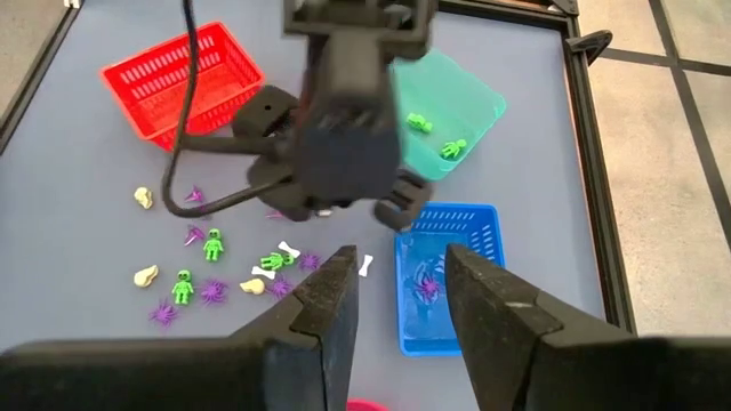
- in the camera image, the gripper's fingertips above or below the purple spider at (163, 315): above
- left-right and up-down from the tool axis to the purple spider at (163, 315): 0.215 metres left, then 0.183 metres down
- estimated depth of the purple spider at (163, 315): 0.377 metres
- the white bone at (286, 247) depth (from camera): 0.418 metres
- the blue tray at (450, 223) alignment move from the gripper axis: 0.088 metres right, then 0.116 metres down
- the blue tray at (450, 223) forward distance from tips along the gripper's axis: 0.298 metres
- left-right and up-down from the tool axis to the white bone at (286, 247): 0.098 metres left, then 0.137 metres down
